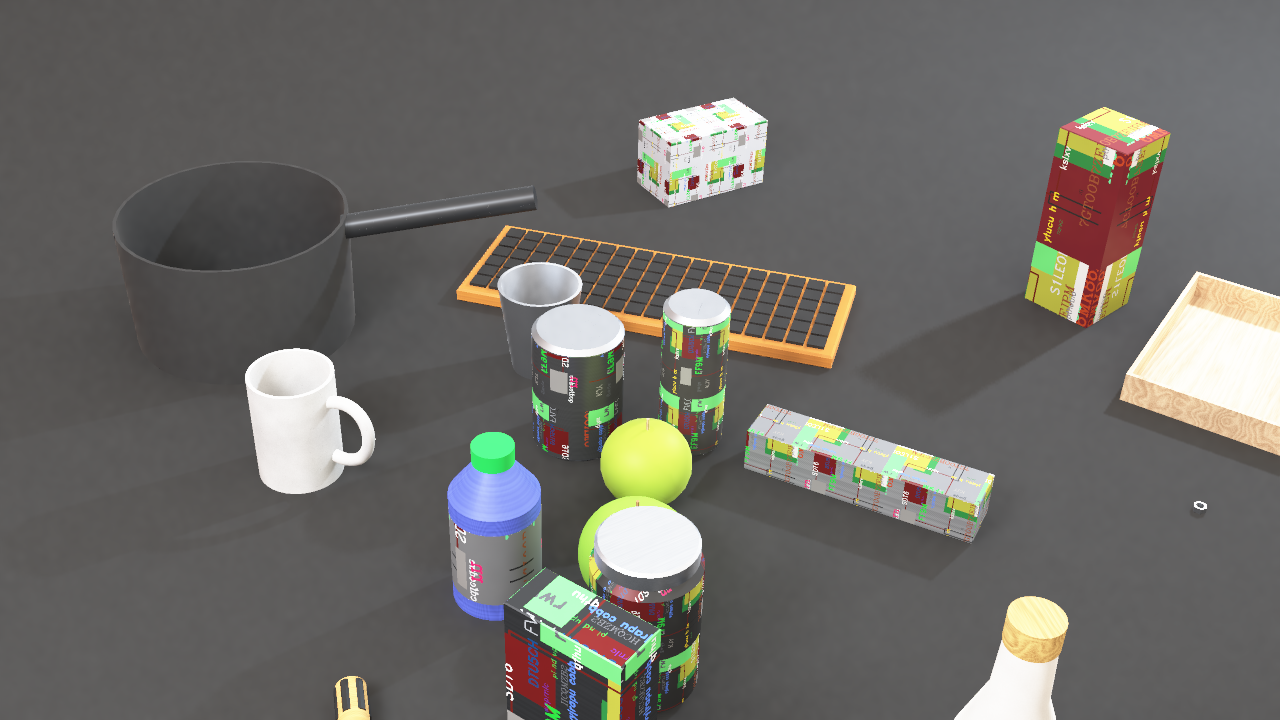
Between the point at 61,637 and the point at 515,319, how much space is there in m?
0.438

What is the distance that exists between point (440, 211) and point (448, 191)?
0.979ft

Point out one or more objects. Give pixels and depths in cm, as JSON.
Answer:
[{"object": "can", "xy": [694, 366], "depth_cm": 115.8}, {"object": "box", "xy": [1095, 215], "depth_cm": 133.4}]

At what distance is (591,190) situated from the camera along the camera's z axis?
1588 mm

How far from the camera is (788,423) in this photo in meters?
1.189

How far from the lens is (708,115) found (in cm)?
157.5

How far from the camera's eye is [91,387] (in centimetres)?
126.9

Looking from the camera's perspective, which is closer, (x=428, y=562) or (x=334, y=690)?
(x=334, y=690)

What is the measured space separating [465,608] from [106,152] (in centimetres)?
84.1

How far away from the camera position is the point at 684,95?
70.63 inches

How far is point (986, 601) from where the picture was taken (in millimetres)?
1082

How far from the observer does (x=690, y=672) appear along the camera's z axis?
0.978 meters

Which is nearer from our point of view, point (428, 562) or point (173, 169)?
point (428, 562)

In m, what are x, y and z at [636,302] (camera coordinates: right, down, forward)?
(-0.003, -0.053, 1.376)

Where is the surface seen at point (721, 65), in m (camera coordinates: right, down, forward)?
(0.103, -0.373, 1.872)

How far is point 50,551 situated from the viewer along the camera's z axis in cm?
109.9

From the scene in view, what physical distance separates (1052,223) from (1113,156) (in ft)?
0.320

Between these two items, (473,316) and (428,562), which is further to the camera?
(473,316)
